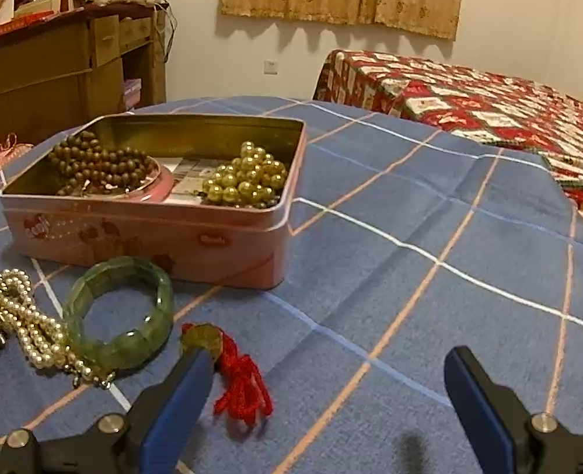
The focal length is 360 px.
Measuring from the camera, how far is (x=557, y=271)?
195 mm

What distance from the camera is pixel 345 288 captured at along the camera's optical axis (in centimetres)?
19.4

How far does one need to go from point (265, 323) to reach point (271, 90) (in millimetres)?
2264

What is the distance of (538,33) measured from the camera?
190.5cm

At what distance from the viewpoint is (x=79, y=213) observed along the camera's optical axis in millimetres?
175

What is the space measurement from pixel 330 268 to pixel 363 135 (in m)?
0.226

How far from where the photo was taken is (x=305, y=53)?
6.778 ft

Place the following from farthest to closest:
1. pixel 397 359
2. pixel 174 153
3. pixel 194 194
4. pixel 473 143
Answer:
pixel 473 143, pixel 174 153, pixel 194 194, pixel 397 359

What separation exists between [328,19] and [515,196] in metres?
2.040

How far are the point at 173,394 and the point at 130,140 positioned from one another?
0.288 m

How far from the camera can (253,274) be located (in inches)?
7.26

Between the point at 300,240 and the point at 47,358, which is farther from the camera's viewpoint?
the point at 300,240

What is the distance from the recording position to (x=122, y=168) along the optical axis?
0.251 m

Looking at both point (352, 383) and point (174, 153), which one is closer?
point (352, 383)

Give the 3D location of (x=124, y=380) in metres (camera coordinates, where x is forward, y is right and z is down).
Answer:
(0.137, -0.076, 0.062)

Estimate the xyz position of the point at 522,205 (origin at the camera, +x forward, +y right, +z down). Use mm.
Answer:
(260, 196, -29)

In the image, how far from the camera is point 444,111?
0.560 meters
